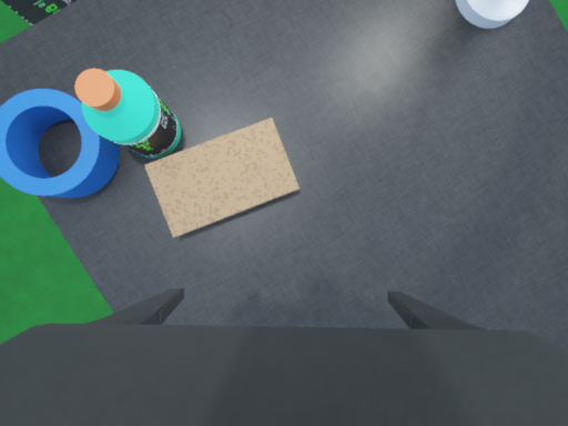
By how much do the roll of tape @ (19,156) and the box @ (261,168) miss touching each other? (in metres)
about 0.040 metres

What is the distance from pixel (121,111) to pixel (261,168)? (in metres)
about 0.152 metres

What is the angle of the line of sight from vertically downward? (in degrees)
about 4 degrees

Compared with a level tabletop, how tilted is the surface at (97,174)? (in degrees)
about 90 degrees

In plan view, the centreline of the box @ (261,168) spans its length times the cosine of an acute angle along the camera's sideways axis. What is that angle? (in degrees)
about 21 degrees

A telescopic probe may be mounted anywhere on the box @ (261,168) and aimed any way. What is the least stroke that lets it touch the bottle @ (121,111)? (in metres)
about 0.008 metres

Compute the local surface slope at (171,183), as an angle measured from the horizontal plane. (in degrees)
about 0 degrees

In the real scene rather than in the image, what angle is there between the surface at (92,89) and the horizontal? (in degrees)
about 0 degrees

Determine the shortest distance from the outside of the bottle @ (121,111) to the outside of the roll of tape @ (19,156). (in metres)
about 0.010 metres

